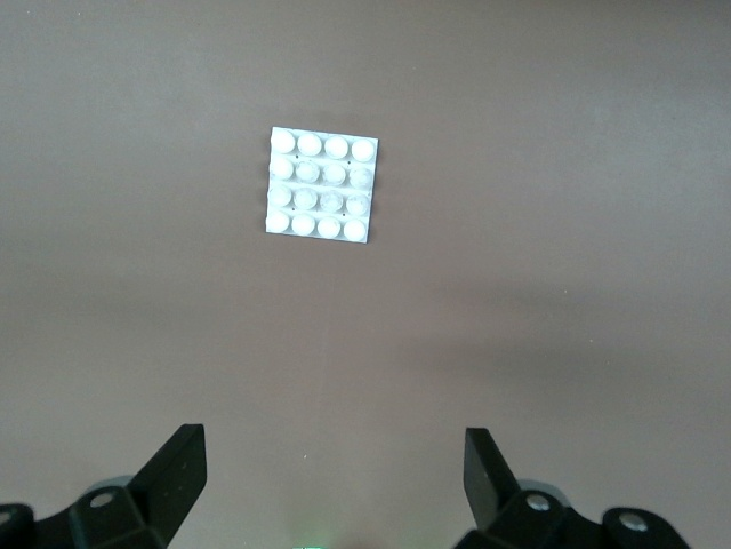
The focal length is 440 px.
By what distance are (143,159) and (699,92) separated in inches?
26.61

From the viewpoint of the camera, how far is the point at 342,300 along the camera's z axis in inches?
22.90

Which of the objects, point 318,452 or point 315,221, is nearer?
point 315,221

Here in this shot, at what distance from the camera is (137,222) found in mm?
562

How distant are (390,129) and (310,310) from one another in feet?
0.821

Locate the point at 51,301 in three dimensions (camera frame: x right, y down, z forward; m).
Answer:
(-0.425, 0.034, 0.587)

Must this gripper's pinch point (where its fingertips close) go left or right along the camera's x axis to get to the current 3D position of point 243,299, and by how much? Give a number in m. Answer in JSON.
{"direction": "left", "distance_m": 0.154}

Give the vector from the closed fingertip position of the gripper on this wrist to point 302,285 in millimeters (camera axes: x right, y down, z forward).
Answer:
(-76, -48, 414)

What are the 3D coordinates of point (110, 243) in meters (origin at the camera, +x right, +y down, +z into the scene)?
(-0.334, -0.043, 0.568)

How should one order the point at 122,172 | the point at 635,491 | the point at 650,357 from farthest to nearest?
1. the point at 635,491
2. the point at 650,357
3. the point at 122,172

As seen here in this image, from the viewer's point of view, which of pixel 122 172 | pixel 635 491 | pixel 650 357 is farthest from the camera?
pixel 635 491

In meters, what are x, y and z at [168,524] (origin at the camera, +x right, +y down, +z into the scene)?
(-0.056, 0.069, 0.122)

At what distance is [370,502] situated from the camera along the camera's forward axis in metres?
0.651

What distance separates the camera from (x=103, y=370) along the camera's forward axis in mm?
609

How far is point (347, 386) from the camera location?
0.609m

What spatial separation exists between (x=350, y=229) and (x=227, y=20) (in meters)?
0.280

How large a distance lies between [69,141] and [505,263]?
56.7 cm

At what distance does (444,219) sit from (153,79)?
390mm

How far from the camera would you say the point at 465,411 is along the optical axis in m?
0.615

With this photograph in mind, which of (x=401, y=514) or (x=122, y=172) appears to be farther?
(x=401, y=514)

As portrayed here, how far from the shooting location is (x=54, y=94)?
52.8 centimetres

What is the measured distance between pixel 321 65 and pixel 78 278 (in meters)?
0.418

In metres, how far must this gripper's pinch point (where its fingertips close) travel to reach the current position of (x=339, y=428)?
0.486

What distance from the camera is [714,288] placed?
0.571 metres

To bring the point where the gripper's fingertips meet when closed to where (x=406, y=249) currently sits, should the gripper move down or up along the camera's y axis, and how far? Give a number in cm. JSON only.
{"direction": "up", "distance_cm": 9.3}

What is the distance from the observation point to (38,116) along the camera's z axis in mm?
534

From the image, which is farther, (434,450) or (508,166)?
(434,450)
